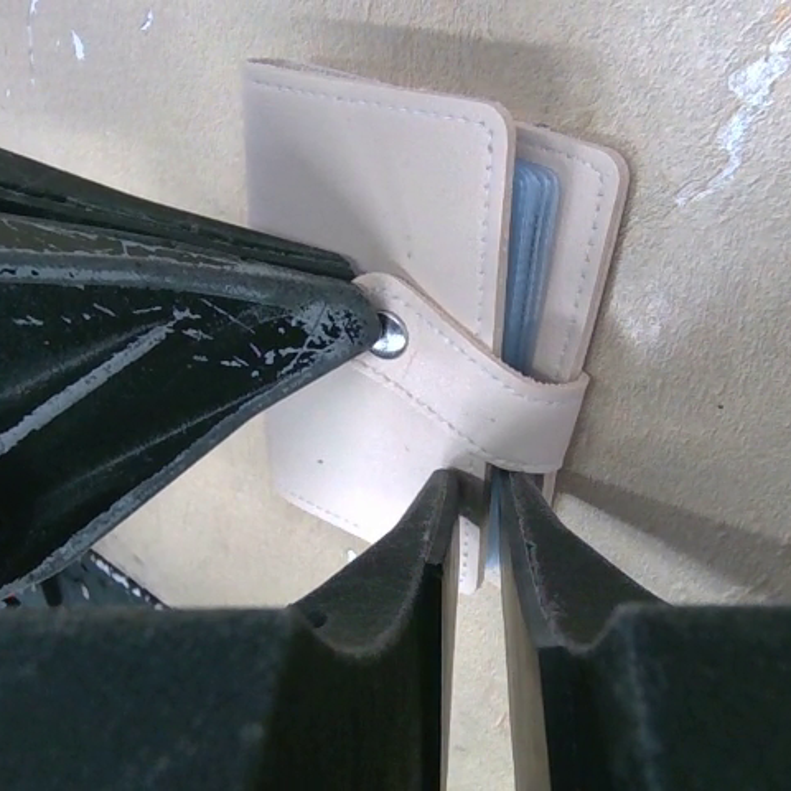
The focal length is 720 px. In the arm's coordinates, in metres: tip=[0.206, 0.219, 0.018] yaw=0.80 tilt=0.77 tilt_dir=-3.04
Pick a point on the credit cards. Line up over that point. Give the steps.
Credit cards: at (533, 248)
Spot straight below the gripper: (478, 480)
Error right in the picture ≈ 0.010 m
Error up in the picture ≈ 0.049 m
Picture right, in the arm's axes = (cos(yaw), sin(yaw)) = (cos(0.80), sin(0.80)) = (0.697, 0.717)
Picture up, in the arm's axes = (-sin(yaw), cos(yaw)) = (-0.717, 0.697)
Move = error right × picture right + error up × picture up = 0.010 × (0.697, 0.717) + 0.049 × (-0.717, 0.697) = (-0.028, 0.041) m
New position = tip + move = (0.206, 0.219) + (-0.028, 0.041) = (0.178, 0.260) m
Length of the move = √((-0.028)² + 0.041²) = 0.050 m
Lined up already (within 0.02 m)? 0.050 ≥ 0.02, so no
